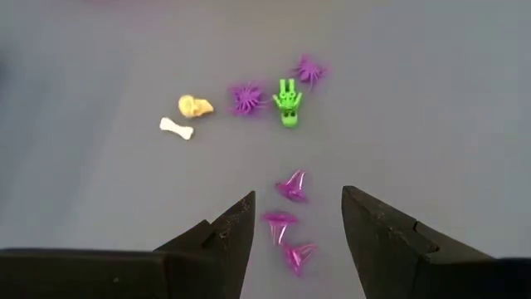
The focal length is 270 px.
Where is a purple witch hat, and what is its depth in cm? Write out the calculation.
Location: (279, 219)
Opposite edges: (270, 229), (296, 218)
Size in pixels = sqrt((296 - 270)^2 + (229 - 218)^2) = 28 px
Real size ≈ 1.9 cm
Depth = focal length * real size / size in pixels = 270 * 1.9 / 28 = 18.3 cm
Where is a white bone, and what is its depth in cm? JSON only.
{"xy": [168, 125], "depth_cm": 19.5}
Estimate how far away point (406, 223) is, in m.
0.072
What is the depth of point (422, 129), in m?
0.189
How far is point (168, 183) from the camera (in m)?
0.189
